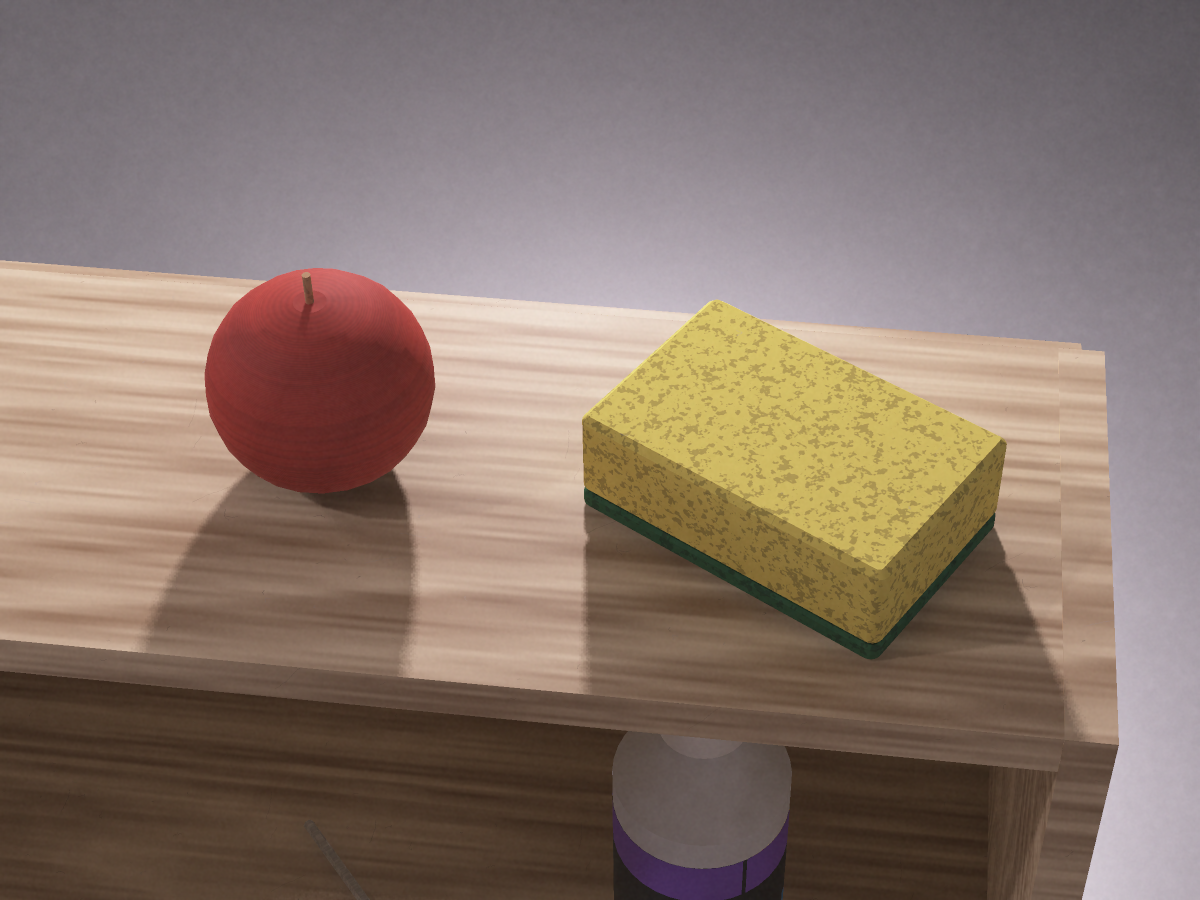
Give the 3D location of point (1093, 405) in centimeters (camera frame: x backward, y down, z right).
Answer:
(-71.5, -1.4, 15.4)

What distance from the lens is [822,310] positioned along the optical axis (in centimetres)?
139.2

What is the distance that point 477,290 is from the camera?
1.409 meters

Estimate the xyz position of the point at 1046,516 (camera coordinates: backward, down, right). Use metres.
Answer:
(-0.682, 0.020, 0.133)

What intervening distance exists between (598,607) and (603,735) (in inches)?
9.30

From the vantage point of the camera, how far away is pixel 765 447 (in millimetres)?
653

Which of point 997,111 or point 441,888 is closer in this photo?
point 441,888

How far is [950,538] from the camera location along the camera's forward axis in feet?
2.130

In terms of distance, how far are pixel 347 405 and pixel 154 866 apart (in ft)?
0.894

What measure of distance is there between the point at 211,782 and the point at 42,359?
209 millimetres

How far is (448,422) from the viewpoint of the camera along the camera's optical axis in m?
0.714

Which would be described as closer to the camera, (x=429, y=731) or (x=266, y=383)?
(x=266, y=383)

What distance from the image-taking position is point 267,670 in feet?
2.126

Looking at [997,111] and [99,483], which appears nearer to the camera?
[99,483]

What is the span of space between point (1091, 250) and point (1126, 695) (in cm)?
35.6

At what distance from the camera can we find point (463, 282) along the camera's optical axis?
55.68 inches

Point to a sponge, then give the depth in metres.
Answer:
(793,475), 0.645 metres

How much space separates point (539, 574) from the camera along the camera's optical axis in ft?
2.194
